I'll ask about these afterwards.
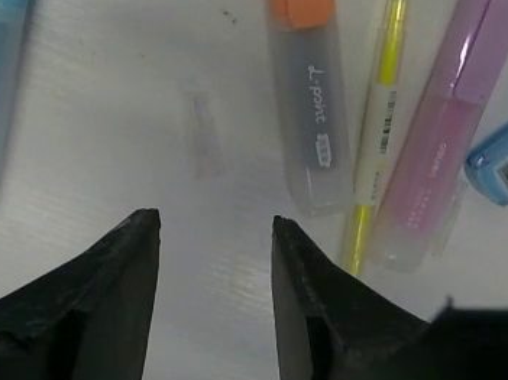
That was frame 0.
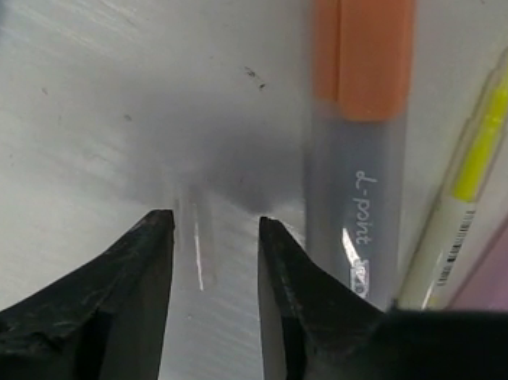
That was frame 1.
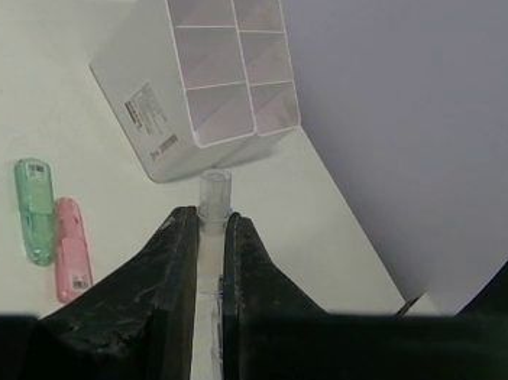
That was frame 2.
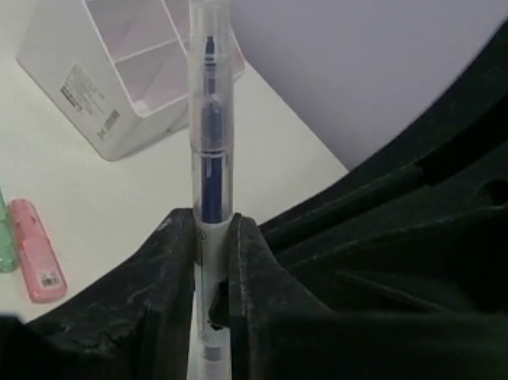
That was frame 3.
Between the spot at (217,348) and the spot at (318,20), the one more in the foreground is the spot at (217,348).
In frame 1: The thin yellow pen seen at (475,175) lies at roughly 15.1 centimeters from the camera.
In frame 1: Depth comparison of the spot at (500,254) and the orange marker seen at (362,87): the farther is the spot at (500,254).
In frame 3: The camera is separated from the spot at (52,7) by 46.9 centimeters.
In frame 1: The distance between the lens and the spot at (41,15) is 13.3 centimeters.
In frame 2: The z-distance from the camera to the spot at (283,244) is 63.1 centimeters.
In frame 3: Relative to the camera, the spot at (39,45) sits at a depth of 49.8 centimeters.
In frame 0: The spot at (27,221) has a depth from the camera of 21.3 centimeters.
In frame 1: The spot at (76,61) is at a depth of 13.8 centimeters.
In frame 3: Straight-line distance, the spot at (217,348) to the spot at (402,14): 62.0 centimeters.
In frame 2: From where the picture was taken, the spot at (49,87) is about 50.0 centimeters away.
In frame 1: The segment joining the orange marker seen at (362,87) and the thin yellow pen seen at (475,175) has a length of 4.5 centimeters.
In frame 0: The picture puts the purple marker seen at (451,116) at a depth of 21.5 centimeters.
